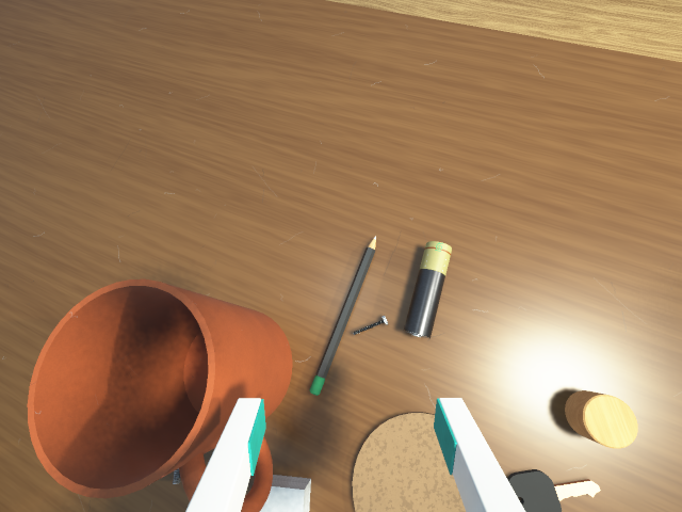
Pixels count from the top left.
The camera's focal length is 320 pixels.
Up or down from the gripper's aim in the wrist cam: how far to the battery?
That's 0.3 inches up, gripper frame.

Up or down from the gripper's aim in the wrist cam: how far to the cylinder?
That's 1.9 inches down, gripper frame.

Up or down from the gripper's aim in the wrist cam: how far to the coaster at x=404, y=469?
That's 3.7 inches down, gripper frame.

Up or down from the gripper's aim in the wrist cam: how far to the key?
That's 3.7 inches down, gripper frame.

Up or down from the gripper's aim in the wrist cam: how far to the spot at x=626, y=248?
That's 1.2 inches up, gripper frame.

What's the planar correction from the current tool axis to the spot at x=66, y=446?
Translate 4.8 inches to the left and 1.0 inches down.

